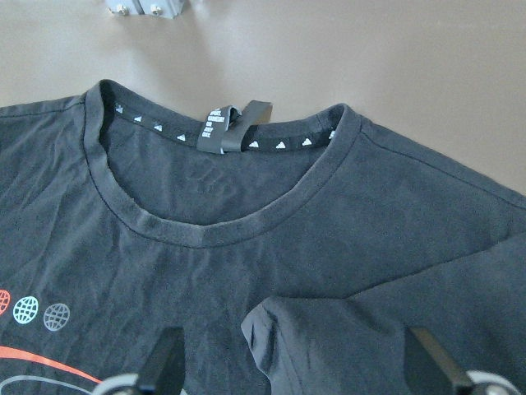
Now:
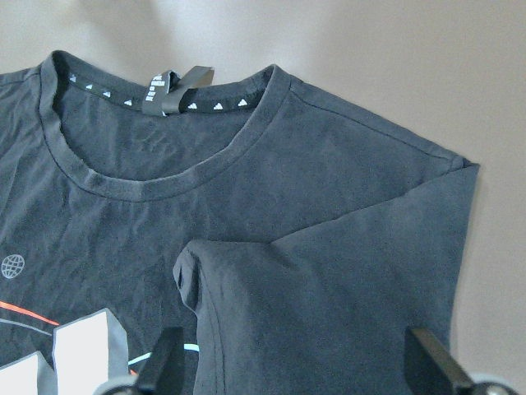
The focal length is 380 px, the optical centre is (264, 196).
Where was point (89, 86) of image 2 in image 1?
[138, 119]
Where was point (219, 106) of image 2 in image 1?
[282, 145]
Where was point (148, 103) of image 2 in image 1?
[205, 139]
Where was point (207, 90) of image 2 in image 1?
[268, 128]
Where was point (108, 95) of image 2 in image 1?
[160, 128]
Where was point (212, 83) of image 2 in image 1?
[272, 119]
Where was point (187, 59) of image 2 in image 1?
[243, 92]
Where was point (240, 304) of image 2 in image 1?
[333, 375]
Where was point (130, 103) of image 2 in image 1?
[183, 138]
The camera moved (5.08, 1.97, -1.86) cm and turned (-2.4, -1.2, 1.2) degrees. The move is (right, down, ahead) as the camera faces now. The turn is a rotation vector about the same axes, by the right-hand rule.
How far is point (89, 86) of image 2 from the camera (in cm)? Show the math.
In image 1: (138, 119)
Lens distortion: small
Without the rotation = (138, 119) rotated by (2.4, 1.2, -1.2) degrees = (144, 105)
Disparity in x = 144 - 89 = 55 px
Pixels from centre = 144 - 264 = -120 px
Depth = (focal length * move right - pixels from centre * move ahead) / disparity = (380 * 5.08 - (-120) * (-1.86)) / 55 = (1930.4 - 223.2) / 55 = 1707.2 / 55 = 31.0 cm
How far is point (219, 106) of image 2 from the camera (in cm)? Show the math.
In image 1: (282, 145)
Lens distortion: small
Without the rotation = (282, 145) rotated by (2.4, 1.2, -1.2) degrees = (289, 128)
Disparity in x = 289 - 219 = 70 px
Pixels from centre = 289 - 264 = 25 px
Depth = (focal length * move right - pixels from centre * move ahead) / disparity = (380 * 5.08 - 25 * (-1.86)) / 70 = (1930.4 - (-46.5)) / 70 = 1976.9 / 70 = 28.2 cm
